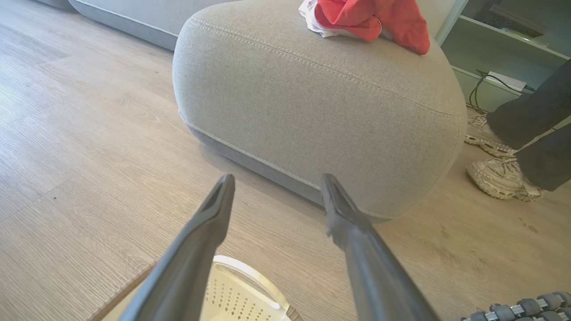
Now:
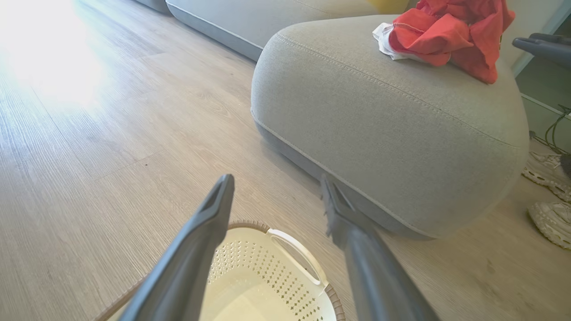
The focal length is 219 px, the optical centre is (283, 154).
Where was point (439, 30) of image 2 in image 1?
out of view
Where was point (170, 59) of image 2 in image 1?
[77, 63]
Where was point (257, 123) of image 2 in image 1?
[188, 125]
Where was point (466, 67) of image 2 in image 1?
[398, 39]
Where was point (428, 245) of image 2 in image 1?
[386, 222]
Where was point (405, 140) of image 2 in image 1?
[348, 124]
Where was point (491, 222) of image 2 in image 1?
[438, 187]
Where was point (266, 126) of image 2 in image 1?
[199, 128]
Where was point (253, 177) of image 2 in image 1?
[195, 188]
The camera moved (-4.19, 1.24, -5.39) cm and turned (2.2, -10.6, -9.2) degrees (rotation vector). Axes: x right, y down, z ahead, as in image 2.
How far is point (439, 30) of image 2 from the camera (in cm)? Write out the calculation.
In image 1: out of view, so can't triangulate
Depth: about 34.1 cm
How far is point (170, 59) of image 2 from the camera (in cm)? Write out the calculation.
In image 1: (77, 63)
Lens distortion: too large to triangulate
Depth: about 102.3 cm
